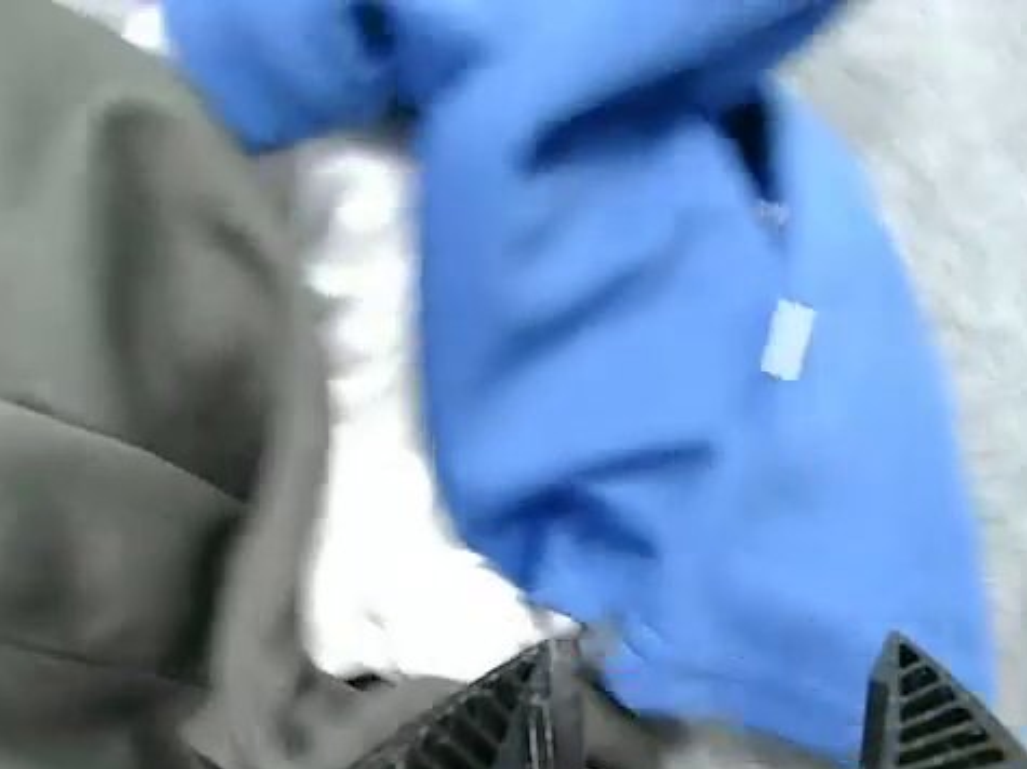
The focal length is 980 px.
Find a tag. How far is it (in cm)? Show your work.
Location: (792, 325)
Edge pixels: (779, 379), (798, 303)
Span in pixels = √((798 − 779)² + (379 − 303)²) = 78 px
Real span ≈ 1.8 cm
Depth = focal length × real span ÷ span in pixels = 980 × 1.8 ÷ 78 = 22.6 cm
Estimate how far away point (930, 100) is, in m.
0.239
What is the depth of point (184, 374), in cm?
21.8
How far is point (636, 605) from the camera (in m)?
0.216
